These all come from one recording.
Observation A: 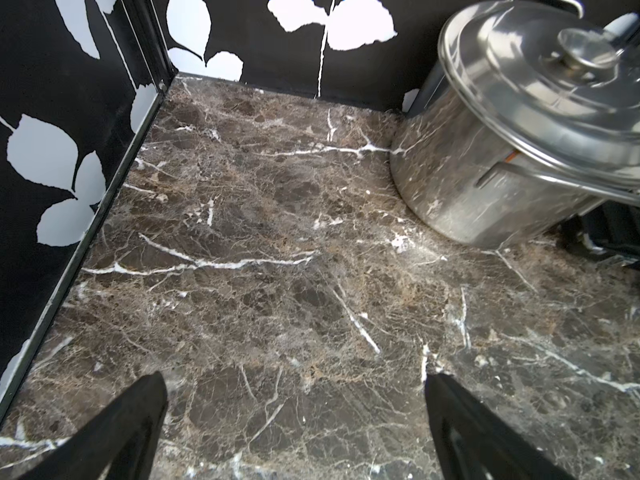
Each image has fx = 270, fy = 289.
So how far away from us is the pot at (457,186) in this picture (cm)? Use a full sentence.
From the viewpoint of this photo, the pot at (457,186) is 33.6 centimeters away.
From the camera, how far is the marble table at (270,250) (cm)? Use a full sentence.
The camera sees the marble table at (270,250) at a depth of 34.8 centimeters.
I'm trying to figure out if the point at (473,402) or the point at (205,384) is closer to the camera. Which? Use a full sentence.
Comparing the point at (473,402) with the point at (205,384), the nearer to the camera is the point at (473,402).
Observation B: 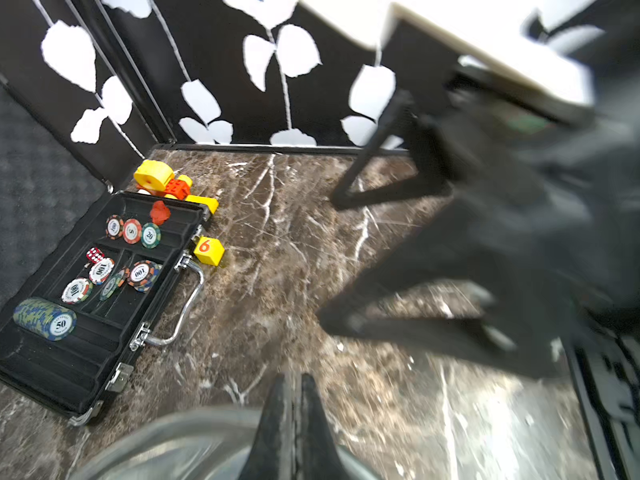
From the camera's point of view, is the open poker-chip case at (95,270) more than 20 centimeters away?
yes
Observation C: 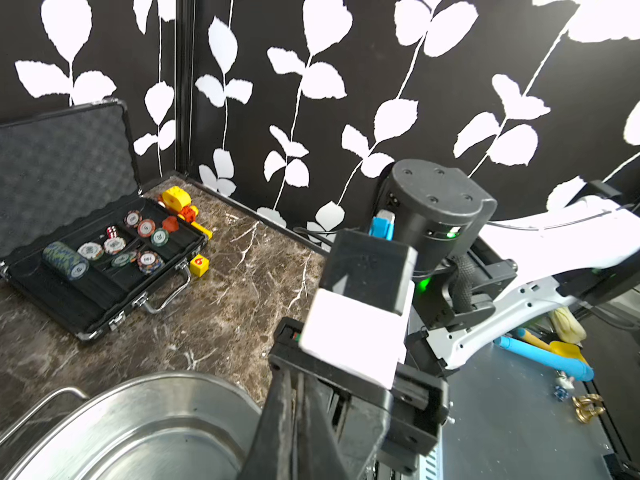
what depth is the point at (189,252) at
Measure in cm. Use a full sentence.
In this image, the depth of the point at (189,252) is roughly 56.3 centimeters.
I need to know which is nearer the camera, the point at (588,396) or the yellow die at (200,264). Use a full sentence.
Looking at the point at (588,396) and the yellow die at (200,264), the camera sits closer to the yellow die at (200,264).
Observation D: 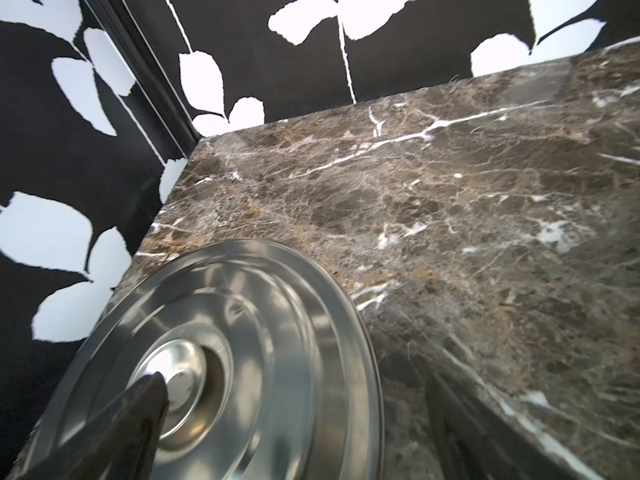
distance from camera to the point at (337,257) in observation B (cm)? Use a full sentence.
Looking through the camera, the point at (337,257) in observation B is about 38.9 centimeters away.
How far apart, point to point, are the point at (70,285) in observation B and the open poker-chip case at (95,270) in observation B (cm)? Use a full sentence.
The point at (70,285) in observation B and the open poker-chip case at (95,270) in observation B sit about 3.8 centimeters from each other.
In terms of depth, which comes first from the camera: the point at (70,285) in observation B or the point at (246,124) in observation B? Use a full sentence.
Of the two, the point at (70,285) in observation B and the point at (246,124) in observation B, the one nearest the camera is the point at (70,285) in observation B.
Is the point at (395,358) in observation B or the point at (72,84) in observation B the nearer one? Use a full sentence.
The nearer to the camera, of the point at (395,358) in observation B and the point at (72,84) in observation B, is the point at (395,358) in observation B.
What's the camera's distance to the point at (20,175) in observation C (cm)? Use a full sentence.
The distance from the camera to the point at (20,175) in observation C is 38.9 centimeters.
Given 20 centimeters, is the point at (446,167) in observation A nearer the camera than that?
no
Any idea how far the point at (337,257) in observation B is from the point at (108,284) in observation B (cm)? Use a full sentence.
The distance of the point at (337,257) in observation B from the point at (108,284) in observation B is about 33.0 centimeters.
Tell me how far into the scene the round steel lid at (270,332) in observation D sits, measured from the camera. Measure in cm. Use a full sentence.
The round steel lid at (270,332) in observation D has a depth from the camera of 20.3 centimeters.
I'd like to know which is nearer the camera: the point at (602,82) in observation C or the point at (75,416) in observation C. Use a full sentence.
Between the point at (602,82) in observation C and the point at (75,416) in observation C, the one closer to the camera is the point at (75,416) in observation C.
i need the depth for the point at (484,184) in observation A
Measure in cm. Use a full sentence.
The picture puts the point at (484,184) in observation A at a depth of 31.6 centimeters.
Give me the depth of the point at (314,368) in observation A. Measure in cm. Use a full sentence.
The z-distance from the camera to the point at (314,368) in observation A is 30.0 centimeters.
